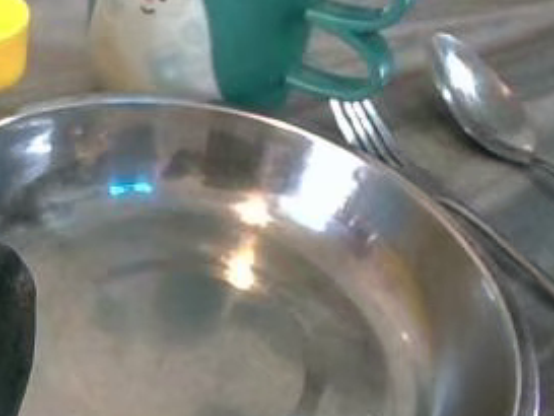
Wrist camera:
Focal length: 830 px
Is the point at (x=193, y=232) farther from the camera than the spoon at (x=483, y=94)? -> no
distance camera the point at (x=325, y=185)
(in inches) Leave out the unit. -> 9.7
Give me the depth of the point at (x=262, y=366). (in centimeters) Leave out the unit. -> 21.1
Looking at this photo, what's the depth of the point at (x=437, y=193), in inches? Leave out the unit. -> 11.8
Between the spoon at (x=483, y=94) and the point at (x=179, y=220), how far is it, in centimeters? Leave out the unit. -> 15.6
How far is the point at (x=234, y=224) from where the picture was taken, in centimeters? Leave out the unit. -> 24.0
